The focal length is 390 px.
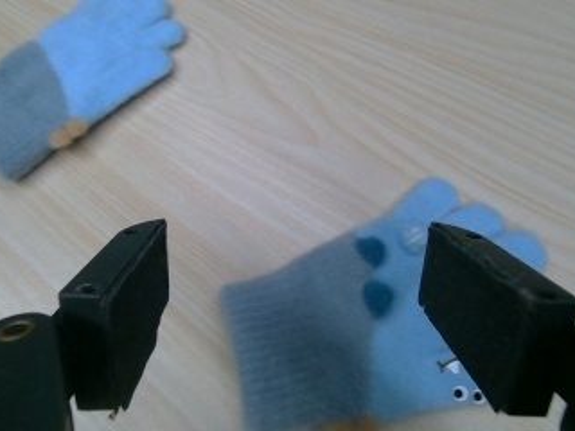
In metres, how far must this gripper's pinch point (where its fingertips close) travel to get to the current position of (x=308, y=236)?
0.065

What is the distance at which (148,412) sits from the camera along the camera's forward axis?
14.6cm

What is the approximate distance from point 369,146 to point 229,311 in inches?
4.16

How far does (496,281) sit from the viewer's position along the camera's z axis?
7.4 cm

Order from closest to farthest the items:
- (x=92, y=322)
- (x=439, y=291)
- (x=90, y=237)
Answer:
1. (x=92, y=322)
2. (x=439, y=291)
3. (x=90, y=237)

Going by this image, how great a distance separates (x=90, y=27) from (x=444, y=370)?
248 mm

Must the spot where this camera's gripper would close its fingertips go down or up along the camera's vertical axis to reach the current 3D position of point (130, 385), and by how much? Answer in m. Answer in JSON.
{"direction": "down", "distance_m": 0.026}

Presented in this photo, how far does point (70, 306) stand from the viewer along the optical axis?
0.201ft

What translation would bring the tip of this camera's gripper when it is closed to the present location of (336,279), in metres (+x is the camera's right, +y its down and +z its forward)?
(0.019, 0.018, 0.042)

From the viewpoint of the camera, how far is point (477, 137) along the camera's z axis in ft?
0.654

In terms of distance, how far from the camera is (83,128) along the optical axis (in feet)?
0.610

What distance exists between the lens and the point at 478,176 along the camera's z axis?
190mm

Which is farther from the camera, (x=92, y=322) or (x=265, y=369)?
(x=265, y=369)

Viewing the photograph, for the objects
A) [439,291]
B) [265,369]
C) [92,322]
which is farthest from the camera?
[265,369]

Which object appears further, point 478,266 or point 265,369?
point 265,369

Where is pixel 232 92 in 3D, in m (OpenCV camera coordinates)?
(-0.030, -0.067, 0.210)

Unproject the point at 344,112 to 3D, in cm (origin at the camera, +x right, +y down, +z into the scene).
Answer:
(2.9, -5.3, 20.5)

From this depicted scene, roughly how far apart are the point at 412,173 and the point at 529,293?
0.128 meters

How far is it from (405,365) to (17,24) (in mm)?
289

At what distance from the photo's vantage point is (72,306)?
0.201ft

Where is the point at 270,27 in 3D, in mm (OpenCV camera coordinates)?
(-10, -111, 229)

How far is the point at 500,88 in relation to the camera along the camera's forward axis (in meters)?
0.212

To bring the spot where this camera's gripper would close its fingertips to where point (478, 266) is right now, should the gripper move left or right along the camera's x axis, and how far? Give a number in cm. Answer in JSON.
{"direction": "right", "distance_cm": 3.7}

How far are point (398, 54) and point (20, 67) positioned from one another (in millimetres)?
205

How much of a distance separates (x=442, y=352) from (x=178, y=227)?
0.394ft

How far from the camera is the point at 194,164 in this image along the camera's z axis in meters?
0.191

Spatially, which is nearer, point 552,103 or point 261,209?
point 261,209
